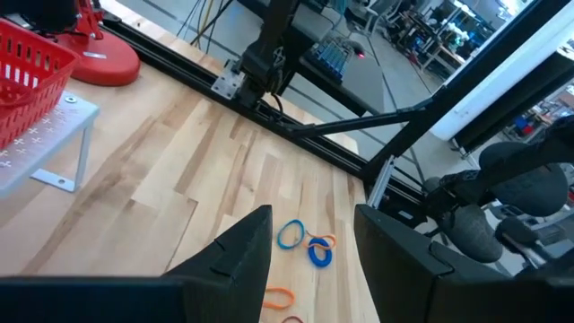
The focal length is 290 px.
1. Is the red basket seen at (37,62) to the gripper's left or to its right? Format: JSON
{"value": "left"}
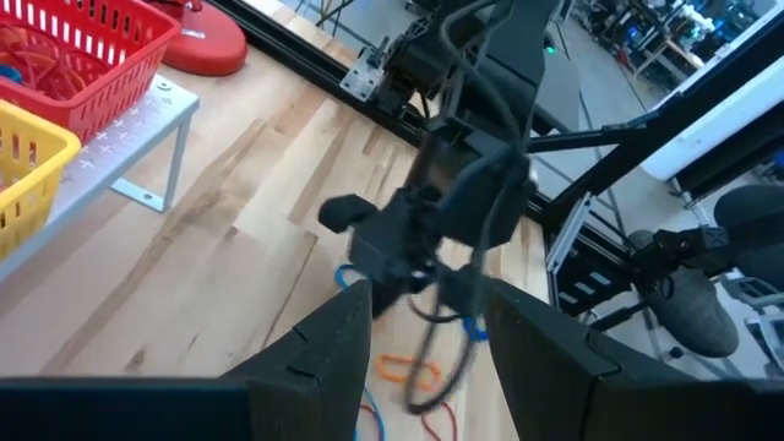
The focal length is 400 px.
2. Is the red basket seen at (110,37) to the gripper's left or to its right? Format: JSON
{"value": "left"}
